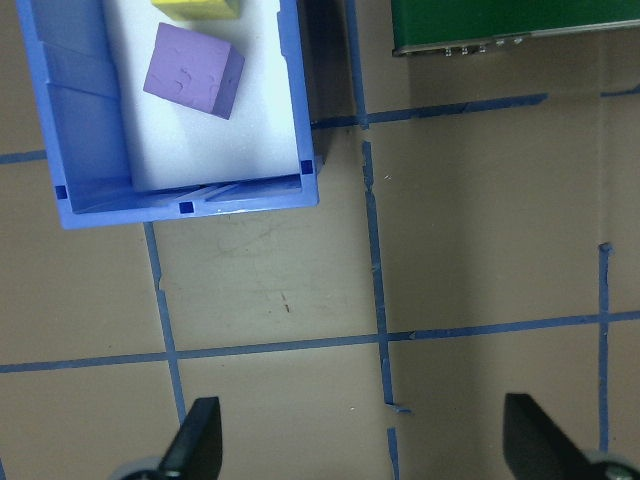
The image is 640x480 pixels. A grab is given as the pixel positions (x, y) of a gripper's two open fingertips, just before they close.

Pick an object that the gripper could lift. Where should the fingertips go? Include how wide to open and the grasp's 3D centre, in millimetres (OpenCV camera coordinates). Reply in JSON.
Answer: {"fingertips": [[185, 122], [209, 22]], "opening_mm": 88, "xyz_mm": [-111, -147, 405]}

